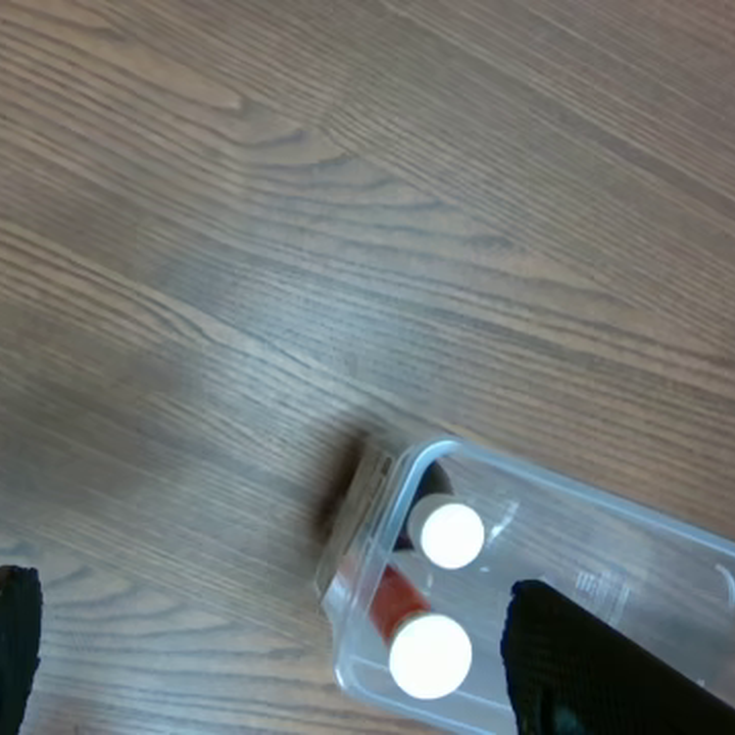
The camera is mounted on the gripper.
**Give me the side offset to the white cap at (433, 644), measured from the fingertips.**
right by 67 mm

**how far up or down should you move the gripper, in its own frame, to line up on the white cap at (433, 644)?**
down by 147 mm

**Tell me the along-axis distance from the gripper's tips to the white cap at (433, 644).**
123 mm

